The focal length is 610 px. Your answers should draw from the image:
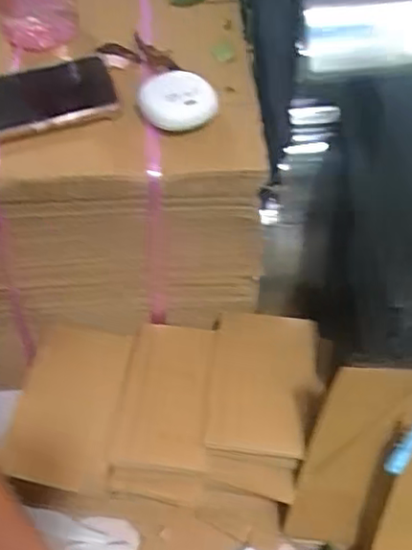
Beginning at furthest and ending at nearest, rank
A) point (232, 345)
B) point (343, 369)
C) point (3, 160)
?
point (232, 345) → point (3, 160) → point (343, 369)

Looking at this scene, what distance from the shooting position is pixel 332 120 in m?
0.541

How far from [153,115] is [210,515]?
355 mm

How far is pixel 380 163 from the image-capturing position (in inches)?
22.80

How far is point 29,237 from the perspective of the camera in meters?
0.500

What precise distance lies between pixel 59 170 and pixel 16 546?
26.7cm

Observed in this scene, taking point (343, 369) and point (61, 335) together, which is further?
point (61, 335)

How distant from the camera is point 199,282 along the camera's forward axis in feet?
1.847

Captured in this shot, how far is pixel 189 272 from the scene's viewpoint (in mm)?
553

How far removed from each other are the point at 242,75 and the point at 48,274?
241mm

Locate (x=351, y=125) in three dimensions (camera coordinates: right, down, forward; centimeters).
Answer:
(12.2, -12.6, 54.2)

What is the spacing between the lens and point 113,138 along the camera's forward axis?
48.4 cm

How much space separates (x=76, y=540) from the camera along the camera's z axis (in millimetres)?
551

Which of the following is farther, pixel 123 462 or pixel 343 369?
pixel 123 462

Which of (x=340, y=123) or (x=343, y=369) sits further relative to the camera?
(x=340, y=123)

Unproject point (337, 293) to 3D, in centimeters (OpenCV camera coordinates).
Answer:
(13.6, 2.0, 65.0)

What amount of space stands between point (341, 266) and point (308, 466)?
0.798ft

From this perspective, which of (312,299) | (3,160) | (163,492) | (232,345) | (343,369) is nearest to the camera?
(343,369)

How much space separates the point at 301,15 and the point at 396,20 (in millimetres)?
71

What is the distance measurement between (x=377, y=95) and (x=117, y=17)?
290 mm

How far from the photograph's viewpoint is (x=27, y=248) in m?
0.509

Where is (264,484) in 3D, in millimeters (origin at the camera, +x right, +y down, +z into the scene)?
(49, 172, 499)

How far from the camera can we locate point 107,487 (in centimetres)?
49.6
